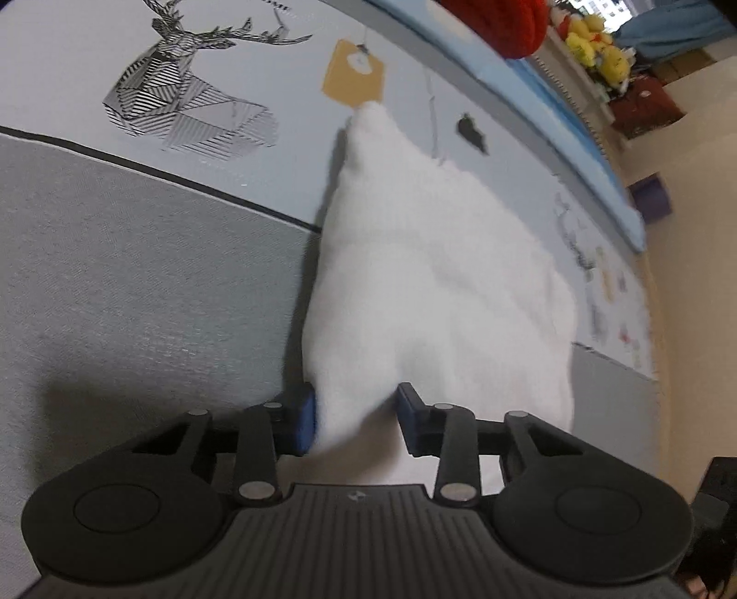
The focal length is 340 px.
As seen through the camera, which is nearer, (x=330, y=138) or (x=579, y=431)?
(x=330, y=138)

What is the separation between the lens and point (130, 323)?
0.131 meters

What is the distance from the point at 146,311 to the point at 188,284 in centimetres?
2.5

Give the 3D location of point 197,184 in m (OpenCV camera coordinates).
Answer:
(-0.088, -0.068, 0.164)

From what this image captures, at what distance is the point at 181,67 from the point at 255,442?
0.783ft

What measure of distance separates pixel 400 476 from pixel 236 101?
0.245 m

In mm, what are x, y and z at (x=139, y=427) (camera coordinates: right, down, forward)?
(-97, 52, 123)

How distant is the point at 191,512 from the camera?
0.163 ft

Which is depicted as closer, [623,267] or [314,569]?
[314,569]

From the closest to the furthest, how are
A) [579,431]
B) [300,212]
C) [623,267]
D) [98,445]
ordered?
[98,445] < [300,212] < [579,431] < [623,267]

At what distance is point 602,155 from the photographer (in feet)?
3.328

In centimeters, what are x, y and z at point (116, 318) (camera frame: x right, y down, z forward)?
(-11.0, 0.4, 12.8)

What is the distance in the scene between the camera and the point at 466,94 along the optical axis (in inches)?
15.63

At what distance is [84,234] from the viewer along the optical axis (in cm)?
12.4

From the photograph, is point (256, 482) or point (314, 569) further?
point (256, 482)

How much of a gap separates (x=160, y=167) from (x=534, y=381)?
25.9 centimetres

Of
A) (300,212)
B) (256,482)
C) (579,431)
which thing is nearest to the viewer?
(256,482)

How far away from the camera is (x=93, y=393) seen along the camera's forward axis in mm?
114

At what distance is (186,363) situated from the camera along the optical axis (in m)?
0.143

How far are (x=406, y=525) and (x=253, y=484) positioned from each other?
0.105 ft

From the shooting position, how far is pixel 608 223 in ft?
2.396

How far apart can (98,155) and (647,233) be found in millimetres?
1819

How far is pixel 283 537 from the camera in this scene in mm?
48
